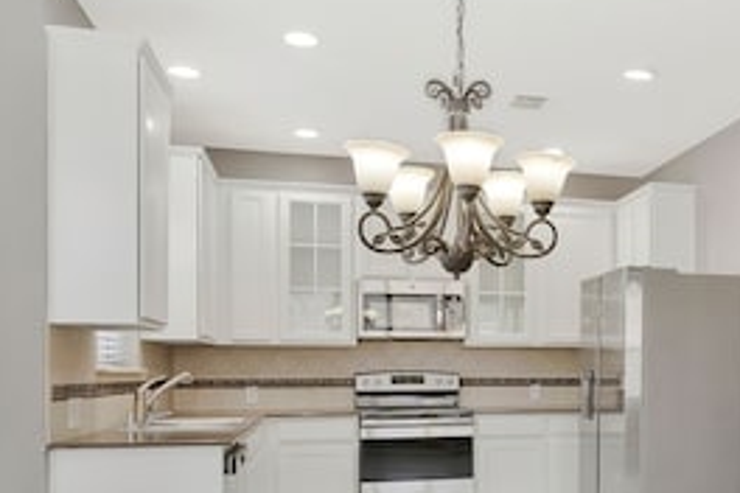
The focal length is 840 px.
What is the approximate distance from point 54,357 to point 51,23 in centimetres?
127

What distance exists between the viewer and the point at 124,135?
368 cm

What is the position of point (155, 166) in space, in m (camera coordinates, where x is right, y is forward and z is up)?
(-0.85, 3.94, 0.30)

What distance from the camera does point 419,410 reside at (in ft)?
20.0

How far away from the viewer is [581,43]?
403 centimetres

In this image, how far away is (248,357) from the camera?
20.7 feet

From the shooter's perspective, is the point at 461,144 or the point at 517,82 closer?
the point at 461,144

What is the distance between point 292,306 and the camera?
6.14m

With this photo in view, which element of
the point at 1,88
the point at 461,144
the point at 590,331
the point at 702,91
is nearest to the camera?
the point at 461,144

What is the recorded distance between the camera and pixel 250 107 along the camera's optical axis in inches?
212

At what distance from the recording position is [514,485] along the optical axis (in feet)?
18.6

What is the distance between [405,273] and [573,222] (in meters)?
1.31

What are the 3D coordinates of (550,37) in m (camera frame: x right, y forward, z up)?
(0.85, 4.00, 0.96)

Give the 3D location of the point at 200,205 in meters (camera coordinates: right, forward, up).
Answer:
(-0.95, 5.52, 0.21)

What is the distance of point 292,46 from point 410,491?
290 centimetres

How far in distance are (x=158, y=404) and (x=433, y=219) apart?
3.37m

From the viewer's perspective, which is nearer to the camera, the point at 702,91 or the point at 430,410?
the point at 702,91

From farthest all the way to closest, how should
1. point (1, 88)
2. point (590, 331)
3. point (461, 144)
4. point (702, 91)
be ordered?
point (590, 331), point (702, 91), point (1, 88), point (461, 144)

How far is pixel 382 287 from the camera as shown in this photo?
20.2 ft

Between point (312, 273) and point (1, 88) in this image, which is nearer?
point (1, 88)

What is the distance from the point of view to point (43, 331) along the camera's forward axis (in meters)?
3.50

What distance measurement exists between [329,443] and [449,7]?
3.06m

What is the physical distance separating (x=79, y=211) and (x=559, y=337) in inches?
143
